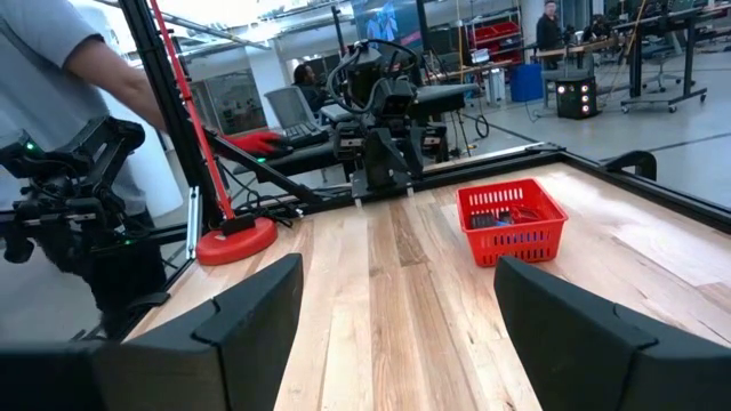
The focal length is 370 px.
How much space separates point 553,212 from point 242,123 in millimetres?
4603

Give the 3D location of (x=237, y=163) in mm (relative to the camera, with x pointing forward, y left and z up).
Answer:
(817, 287, 98)

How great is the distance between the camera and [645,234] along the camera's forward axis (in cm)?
44.0

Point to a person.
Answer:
[69, 69]

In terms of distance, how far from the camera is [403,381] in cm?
31.3

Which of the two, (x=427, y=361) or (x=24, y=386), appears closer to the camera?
(x=24, y=386)

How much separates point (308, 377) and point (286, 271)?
0.940ft

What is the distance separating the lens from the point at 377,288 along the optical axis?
1.501 ft

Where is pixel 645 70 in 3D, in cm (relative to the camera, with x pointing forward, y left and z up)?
(492.8, -375.9, 185.9)

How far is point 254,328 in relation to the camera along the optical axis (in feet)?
0.233

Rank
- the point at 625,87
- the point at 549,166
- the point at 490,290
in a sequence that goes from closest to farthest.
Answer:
the point at 490,290 < the point at 549,166 < the point at 625,87

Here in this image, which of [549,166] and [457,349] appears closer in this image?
[457,349]

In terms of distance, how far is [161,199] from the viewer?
3.410 metres

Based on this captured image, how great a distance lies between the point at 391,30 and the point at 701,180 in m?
2.633

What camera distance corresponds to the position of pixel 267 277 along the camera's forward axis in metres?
0.086

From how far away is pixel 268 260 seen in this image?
59.7 cm

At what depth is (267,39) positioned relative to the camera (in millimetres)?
4507

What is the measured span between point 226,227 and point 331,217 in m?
0.195
